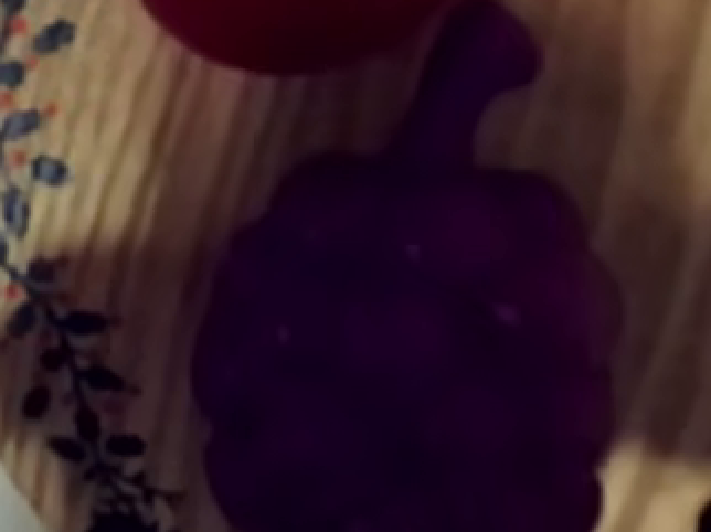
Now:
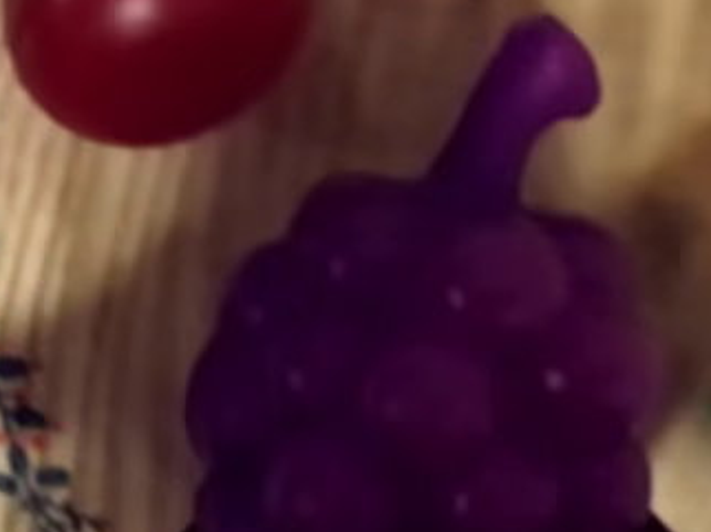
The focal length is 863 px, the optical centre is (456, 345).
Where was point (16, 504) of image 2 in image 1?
[81, 473]
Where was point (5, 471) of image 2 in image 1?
[71, 436]
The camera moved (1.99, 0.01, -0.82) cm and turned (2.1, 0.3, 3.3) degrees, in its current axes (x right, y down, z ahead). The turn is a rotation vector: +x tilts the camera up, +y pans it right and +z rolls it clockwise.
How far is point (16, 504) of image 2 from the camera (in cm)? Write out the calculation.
In image 1: (81, 473)
Lens distortion: too large to triangulate
Estimated depth ≈ 16.6 cm
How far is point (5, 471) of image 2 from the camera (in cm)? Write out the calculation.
In image 1: (71, 436)
Lens distortion: too large to triangulate
Estimated depth ≈ 16.4 cm
